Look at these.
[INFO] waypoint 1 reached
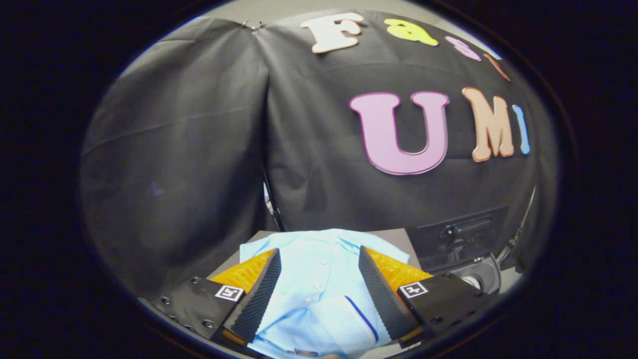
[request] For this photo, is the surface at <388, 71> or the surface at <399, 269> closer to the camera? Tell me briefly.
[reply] It looks like the surface at <399, 269> is nearer.
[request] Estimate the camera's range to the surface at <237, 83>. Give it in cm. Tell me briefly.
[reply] Maybe 38.0 cm.
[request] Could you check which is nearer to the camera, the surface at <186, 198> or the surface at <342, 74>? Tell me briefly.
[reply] It's the surface at <186, 198>.
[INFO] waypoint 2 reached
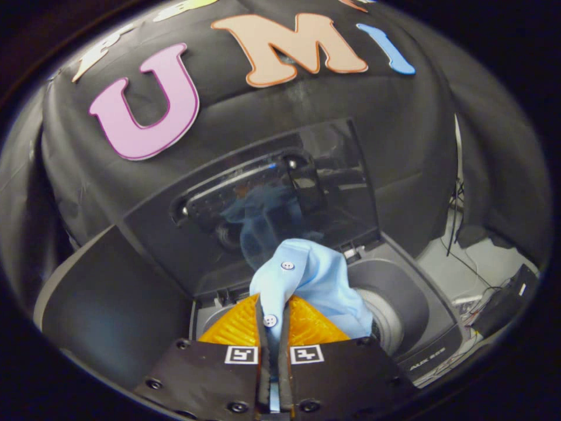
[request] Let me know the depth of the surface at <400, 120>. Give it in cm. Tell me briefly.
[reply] The camera is 44.4 cm from the surface at <400, 120>.
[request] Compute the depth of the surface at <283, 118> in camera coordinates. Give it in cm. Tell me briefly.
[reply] I'd say 39.9 cm.
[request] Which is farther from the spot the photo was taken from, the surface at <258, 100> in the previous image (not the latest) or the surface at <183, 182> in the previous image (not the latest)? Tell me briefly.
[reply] The surface at <258, 100> in the previous image (not the latest) is further.
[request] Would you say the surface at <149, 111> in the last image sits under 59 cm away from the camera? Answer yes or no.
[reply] yes
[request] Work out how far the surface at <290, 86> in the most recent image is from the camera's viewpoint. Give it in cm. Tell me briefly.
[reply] Looks like 37.1 cm.
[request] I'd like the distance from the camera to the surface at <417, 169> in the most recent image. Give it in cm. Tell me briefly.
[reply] The camera is 52.6 cm from the surface at <417, 169> in the most recent image.
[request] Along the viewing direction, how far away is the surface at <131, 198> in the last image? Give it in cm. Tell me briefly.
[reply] Estimated at 37.3 cm.
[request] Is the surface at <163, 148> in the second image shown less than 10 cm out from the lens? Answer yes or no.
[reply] no
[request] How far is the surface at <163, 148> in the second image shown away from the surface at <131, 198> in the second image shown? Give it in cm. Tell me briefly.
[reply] Straight line: 16.7 cm.
